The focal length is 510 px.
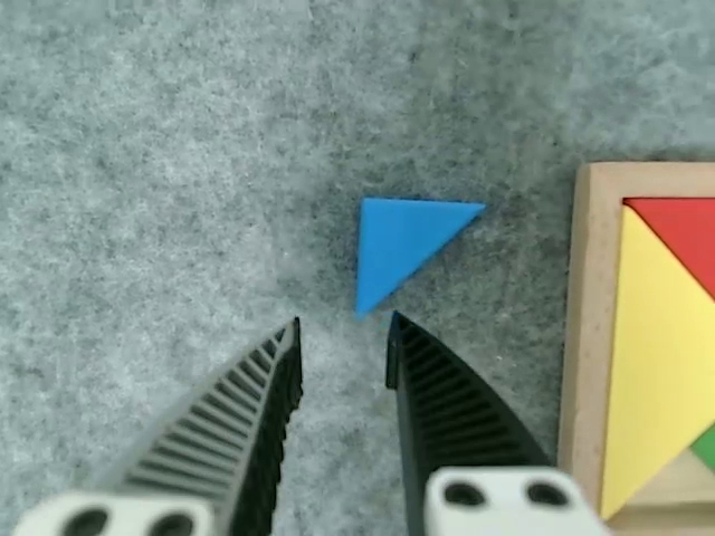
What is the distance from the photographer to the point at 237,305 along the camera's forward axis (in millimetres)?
136

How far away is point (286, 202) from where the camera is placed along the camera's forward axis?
0.133 m

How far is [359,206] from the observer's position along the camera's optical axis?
135mm

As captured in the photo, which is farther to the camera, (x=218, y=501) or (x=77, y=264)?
(x=77, y=264)

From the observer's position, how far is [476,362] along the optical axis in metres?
0.145

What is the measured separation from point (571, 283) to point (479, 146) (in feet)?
0.149

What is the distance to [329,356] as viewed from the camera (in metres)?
0.140

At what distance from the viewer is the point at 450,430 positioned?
0.293ft

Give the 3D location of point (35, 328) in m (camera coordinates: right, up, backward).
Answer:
(-0.081, -0.018, -0.134)

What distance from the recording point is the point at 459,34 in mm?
131

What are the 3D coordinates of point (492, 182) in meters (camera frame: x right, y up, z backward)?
(0.039, 0.021, -0.137)

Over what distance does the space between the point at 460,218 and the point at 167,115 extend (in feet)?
0.259

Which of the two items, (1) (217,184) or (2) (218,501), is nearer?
(2) (218,501)

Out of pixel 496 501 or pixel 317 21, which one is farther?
pixel 317 21

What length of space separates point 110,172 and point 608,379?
142mm

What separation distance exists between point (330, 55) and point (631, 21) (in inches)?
3.13

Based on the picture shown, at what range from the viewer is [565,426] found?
0.474 ft

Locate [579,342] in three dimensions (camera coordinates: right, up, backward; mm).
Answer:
(63, -22, -137)

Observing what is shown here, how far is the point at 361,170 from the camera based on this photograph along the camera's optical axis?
13.3cm

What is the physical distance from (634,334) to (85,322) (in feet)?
0.477

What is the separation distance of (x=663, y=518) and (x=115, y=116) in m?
0.192
